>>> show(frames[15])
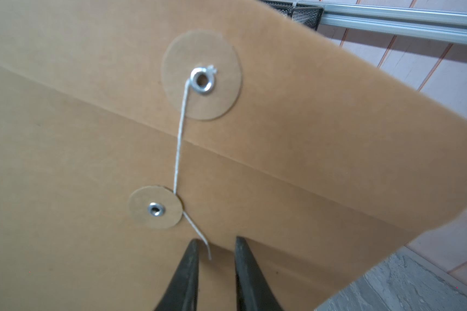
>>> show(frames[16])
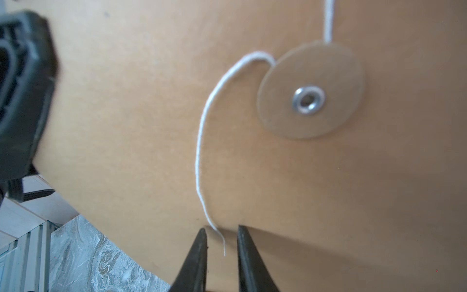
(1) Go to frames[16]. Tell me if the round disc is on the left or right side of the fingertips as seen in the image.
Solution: Right.
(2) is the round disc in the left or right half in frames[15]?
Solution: Left.
